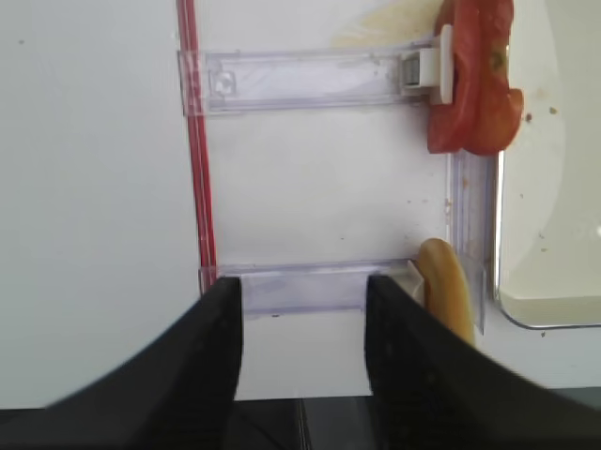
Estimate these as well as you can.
remaining stroke from the fingertips to the silvery-rimmed cream tray at pixel (554, 239) (cm)	17.3
L/R of the silvery-rimmed cream tray at pixel (554, 239) w.r.t. gripper	right
